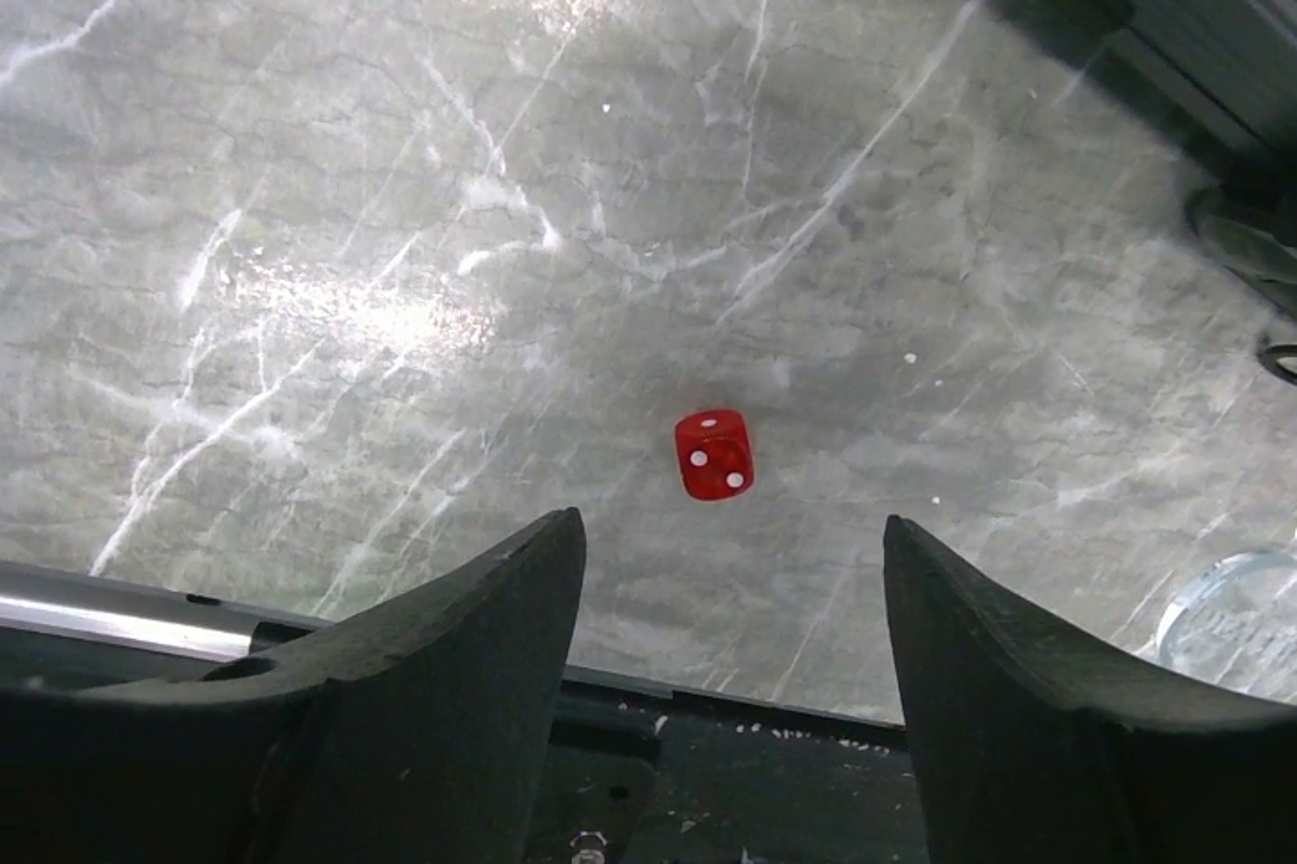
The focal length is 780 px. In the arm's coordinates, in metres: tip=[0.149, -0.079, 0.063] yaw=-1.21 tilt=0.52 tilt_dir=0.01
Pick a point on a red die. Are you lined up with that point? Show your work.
Red die: at (715, 453)
Where the gripper would land: (704, 441)
Offset right in the picture ~ 0.003 m
Offset up in the picture ~ -0.003 m
Picture right, in the arm's axes = (cos(yaw), sin(yaw)) = (cos(-1.21), sin(-1.21)) = (0.353, -0.936)
Picture up, in the arm's axes = (-sin(yaw), cos(yaw)) = (0.936, 0.353)
Move = offset right * picture right + offset up * picture up = 0.003 * (0.353, -0.936) + (-0.003) * (0.936, 0.353) = (-0.002, -0.004) m
Goal = tip + move = (0.149, -0.079) + (-0.002, -0.004) = (0.147, -0.083) m
Length of the move = sqrt((-0.002)**2 + (-0.004)**2) = 0.004 m
Lined up (within 0.02 m)? 0.004 < 0.02, so yes
